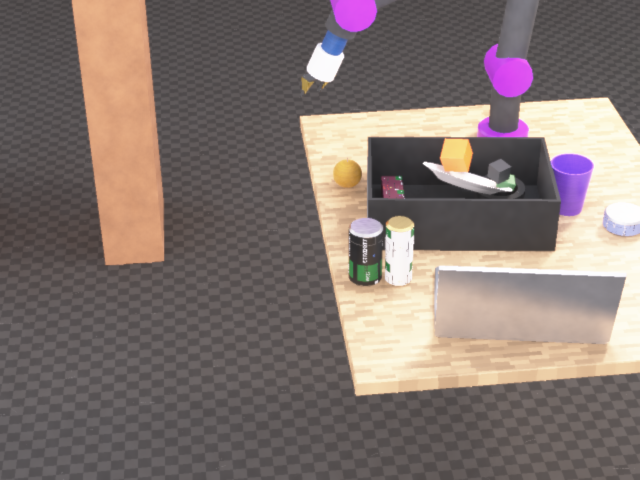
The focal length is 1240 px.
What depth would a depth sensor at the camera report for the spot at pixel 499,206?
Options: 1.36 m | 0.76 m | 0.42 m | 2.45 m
2.45 m
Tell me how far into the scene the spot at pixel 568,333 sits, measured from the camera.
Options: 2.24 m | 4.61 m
2.24 m
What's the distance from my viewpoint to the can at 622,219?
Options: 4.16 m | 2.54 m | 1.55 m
2.54 m
